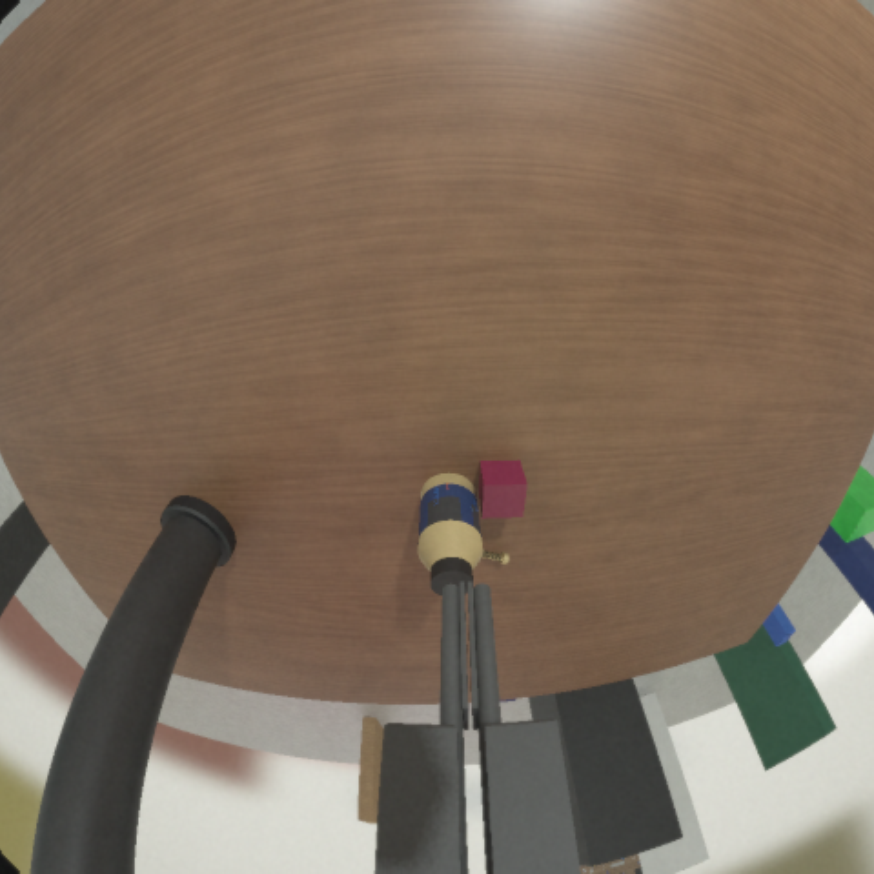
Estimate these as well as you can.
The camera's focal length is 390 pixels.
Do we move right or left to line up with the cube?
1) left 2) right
2)
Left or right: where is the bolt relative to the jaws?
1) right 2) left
1)
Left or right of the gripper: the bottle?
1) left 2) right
1)
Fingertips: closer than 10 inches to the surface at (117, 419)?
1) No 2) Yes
1)
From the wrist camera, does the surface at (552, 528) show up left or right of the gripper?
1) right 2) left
1)
